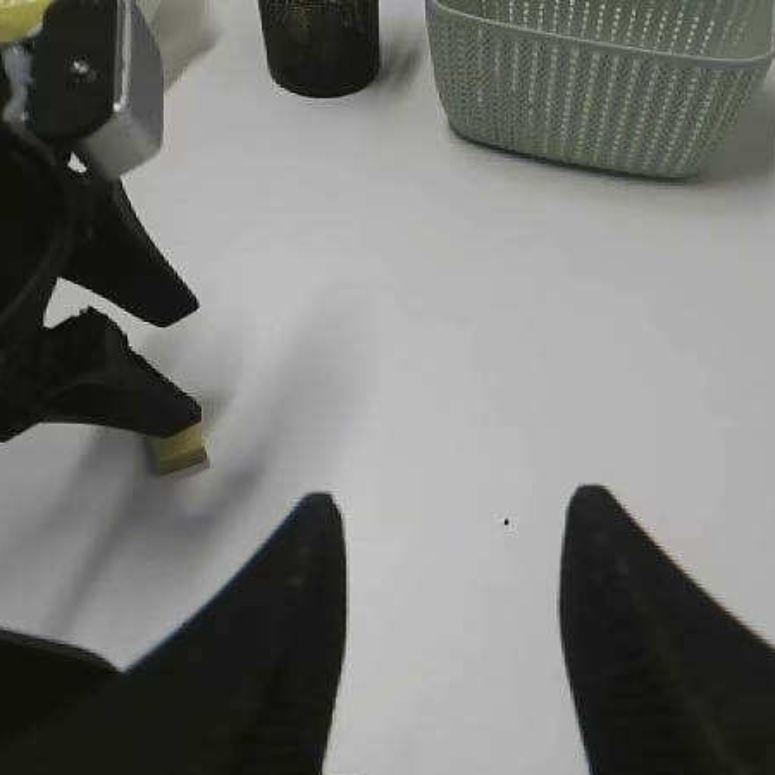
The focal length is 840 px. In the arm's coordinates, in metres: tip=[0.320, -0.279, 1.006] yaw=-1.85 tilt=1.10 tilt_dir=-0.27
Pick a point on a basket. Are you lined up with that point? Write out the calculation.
Basket: at (632, 86)
Going straight down, the gripper lands: below the image
Gap right in the image ≈ 0.098 m
Gap up in the image ≈ 0.348 m
Image right, in the arm's axes = (cos(yaw), sin(yaw)) = (cos(-1.85), sin(-1.85)) = (-0.276, -0.961)
Image up, in the arm's axes = (-sin(yaw), cos(yaw)) = (0.961, -0.276)
Move = gap right × image right + gap up × image up = 0.098 × (-0.276, -0.961) + 0.348 × (0.961, -0.276) = (0.307, -0.190) m
Goal = tip + move = (0.320, -0.279) + (0.307, -0.190) = (0.627, -0.469) m
Distance to move = √(0.307² + (-0.190)²) = 0.361 m
Lined up (within 0.02 m)? 0.361 ≥ 0.02, so no
